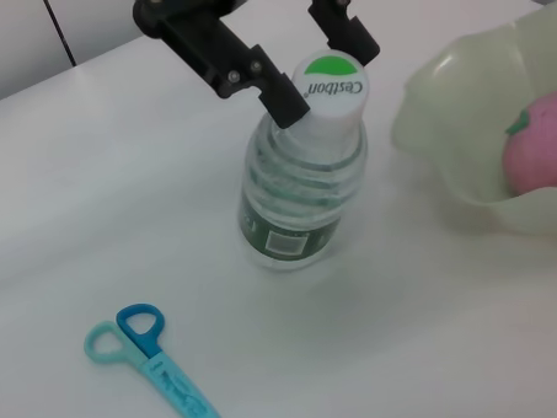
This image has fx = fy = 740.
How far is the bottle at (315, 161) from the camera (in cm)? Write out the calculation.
True size ≈ 5.9 cm
Edge pixels: (249, 149), (362, 170)
Size in the image = √((362 − 249)² + (170 − 149)²) = 115 px
Distance from the camera = focal length × true size / size in the image = 740 × 5.9 / 115 = 38.0 cm
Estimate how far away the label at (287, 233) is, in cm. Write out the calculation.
True size ≈ 5.3 cm
Edge pixels: (239, 222), (326, 243)
Size in the image = √((326 − 239)² + (243 − 222)²) = 89 px
Distance from the camera = focal length × true size / size in the image = 740 × 5.3 / 89 = 44.1 cm
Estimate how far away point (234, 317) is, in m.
0.449
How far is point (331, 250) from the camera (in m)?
0.465
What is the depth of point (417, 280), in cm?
42.6
